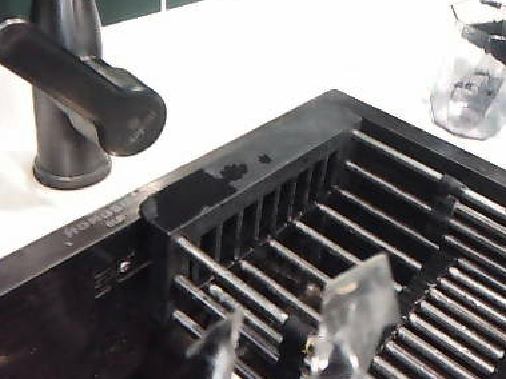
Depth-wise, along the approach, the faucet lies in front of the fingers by 206 millimetres.
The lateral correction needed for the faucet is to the left.
